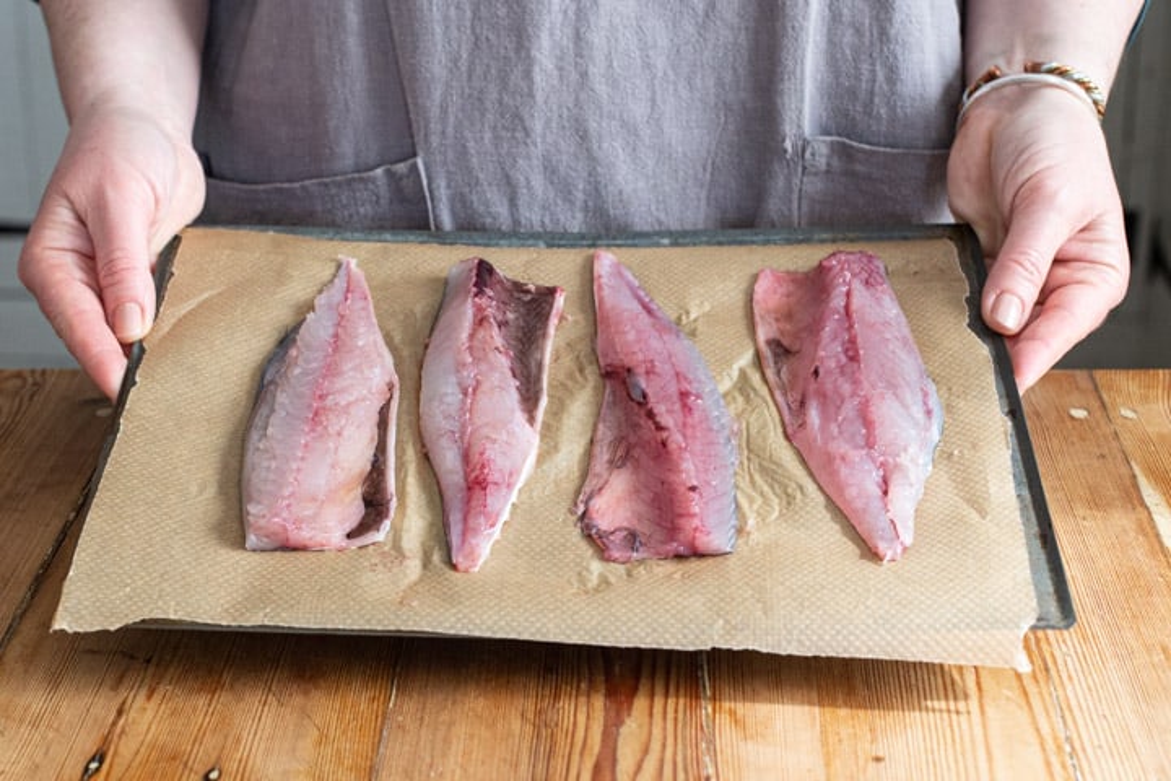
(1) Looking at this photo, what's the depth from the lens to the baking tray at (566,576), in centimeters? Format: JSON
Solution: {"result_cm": 82.8}
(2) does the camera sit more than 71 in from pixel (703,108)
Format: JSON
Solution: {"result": false}
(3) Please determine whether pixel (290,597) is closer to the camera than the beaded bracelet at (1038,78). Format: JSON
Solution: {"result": true}
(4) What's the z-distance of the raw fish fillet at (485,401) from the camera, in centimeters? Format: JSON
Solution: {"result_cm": 90.0}
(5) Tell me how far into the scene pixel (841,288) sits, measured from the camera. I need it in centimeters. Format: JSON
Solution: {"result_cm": 94.1}
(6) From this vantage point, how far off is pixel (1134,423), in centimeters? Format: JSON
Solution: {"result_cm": 95.7}
